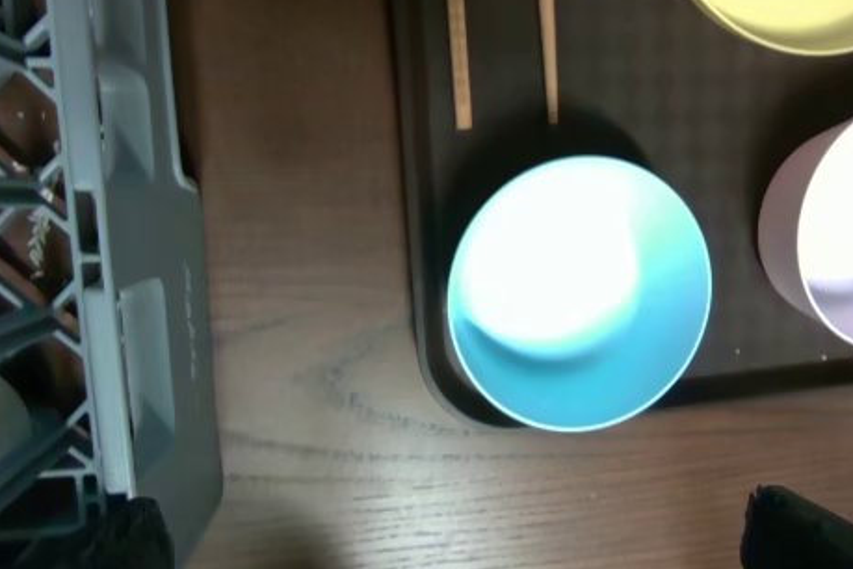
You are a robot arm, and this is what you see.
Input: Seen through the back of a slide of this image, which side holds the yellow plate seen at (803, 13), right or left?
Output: left
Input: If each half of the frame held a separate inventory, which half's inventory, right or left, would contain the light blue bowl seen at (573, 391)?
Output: right
